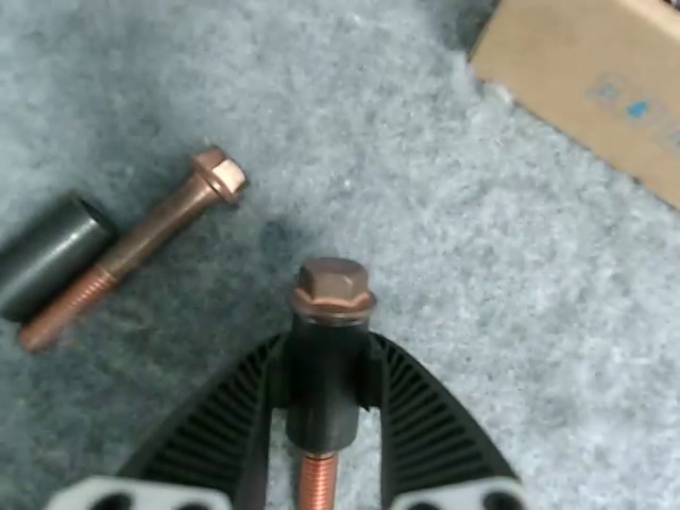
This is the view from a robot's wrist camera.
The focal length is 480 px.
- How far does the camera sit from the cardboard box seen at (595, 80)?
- 124 millimeters
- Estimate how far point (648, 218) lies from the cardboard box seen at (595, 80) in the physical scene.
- 50 millimeters
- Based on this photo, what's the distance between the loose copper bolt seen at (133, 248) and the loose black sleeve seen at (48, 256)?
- 20 millimeters
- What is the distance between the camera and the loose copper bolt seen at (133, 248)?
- 125 millimeters
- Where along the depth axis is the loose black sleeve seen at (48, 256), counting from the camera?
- 120 millimeters
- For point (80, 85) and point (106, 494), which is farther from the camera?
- point (80, 85)
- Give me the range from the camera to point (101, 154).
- 138 millimeters
